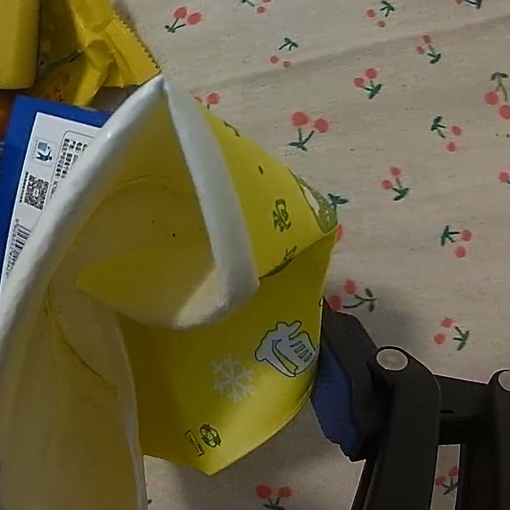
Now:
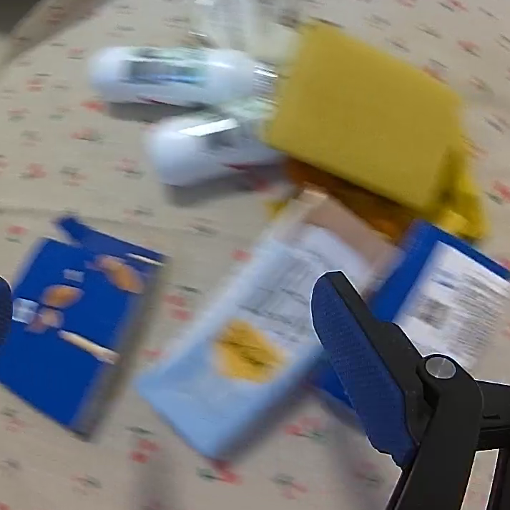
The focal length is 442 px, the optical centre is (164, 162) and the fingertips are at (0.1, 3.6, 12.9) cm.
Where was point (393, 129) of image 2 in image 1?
out of view
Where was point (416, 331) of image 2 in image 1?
[26, 218]
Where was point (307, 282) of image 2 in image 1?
out of view
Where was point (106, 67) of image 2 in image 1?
out of view
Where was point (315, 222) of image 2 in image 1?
out of view
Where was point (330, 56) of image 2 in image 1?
out of view
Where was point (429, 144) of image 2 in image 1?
out of view
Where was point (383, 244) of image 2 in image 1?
out of view
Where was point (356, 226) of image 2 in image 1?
out of view
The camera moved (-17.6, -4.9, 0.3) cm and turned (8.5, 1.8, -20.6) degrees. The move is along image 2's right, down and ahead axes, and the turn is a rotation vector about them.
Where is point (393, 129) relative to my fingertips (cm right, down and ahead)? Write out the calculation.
Match in image 1: out of view, so can't triangulate
Estimated depth ≈ 17.3 cm
Right of the camera ≈ 9.9 cm
Down from the camera ≈ -1.4 cm
From the fingertips = (right, down, depth) − fingertips = (9.9, -1.4, 17.3) − (0.1, 3.6, 12.9) = (9.8, -5.0, 4.4) cm
Between the fingers? no
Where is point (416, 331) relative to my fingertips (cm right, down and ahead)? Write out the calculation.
Match in image 1: (26, 218)
Lens distortion: too large to triangulate
Estimated depth ≈ 15.7 cm
Right of the camera ≈ 10.8 cm
Down from the camera ≈ 7.3 cm
From the fingertips = (right, down, depth) − fingertips = (10.8, 7.3, 15.7) − (0.1, 3.6, 12.9) = (10.7, 3.7, 2.8) cm
Between the fingers? no
